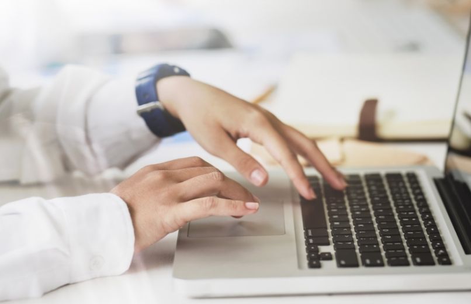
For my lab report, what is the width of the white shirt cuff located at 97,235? The width across the white shirt cuff located at 97,235 works out to 6.4 cm.
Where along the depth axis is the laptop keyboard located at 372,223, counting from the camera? The estimated depth of the laptop keyboard located at 372,223 from the camera is 69.9 cm.
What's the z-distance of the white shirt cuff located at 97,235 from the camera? The camera sees the white shirt cuff located at 97,235 at a depth of 65.7 cm.
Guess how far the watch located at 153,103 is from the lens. The distance between the lens and the watch located at 153,103 is 77.3 cm.
